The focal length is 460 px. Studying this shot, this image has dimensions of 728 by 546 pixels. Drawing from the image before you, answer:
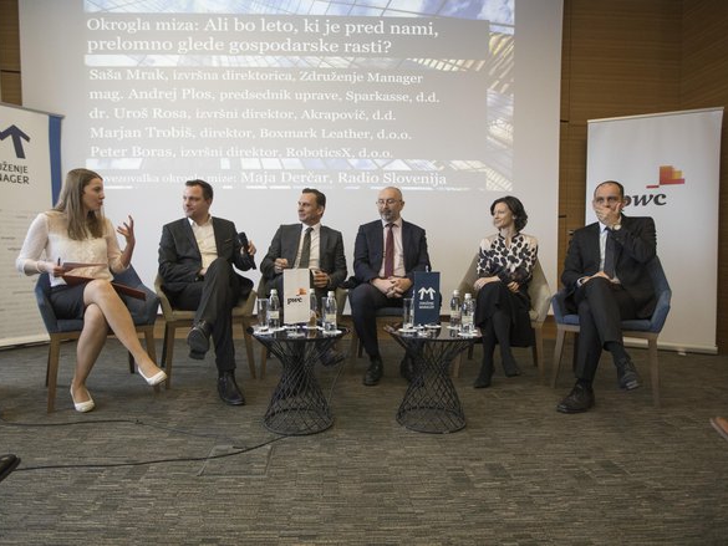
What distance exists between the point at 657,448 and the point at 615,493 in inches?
22.1

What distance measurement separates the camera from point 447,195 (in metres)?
4.20

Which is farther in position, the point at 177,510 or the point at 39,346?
the point at 39,346

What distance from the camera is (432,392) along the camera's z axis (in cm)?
279

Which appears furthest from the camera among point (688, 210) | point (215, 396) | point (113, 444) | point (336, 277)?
point (688, 210)

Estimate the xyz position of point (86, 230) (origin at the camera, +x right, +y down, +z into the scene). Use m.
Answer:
(-1.62, -0.25, 2.67)

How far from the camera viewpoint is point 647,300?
2779 millimetres

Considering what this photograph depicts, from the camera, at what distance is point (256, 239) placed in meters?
4.20

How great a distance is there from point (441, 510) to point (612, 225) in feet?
7.28

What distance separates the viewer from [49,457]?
1.91 m

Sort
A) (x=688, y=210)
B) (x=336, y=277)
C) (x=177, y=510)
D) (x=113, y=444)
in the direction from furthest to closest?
(x=688, y=210) → (x=336, y=277) → (x=113, y=444) → (x=177, y=510)

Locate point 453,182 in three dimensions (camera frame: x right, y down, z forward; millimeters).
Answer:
(811, -823, 4190)

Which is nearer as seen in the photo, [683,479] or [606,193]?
[683,479]

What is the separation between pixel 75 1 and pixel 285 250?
9.80 ft

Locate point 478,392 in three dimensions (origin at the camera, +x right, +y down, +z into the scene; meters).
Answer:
(0.72, 0.75, 2.90)

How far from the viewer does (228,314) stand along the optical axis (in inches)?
106

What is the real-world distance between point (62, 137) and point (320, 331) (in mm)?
3390

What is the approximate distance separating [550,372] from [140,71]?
4.21 m

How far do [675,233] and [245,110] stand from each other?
390 cm

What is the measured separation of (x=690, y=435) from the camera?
2.22m

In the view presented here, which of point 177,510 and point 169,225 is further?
point 169,225

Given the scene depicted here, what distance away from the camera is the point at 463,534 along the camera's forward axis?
142 cm

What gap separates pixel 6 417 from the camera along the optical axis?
238 cm
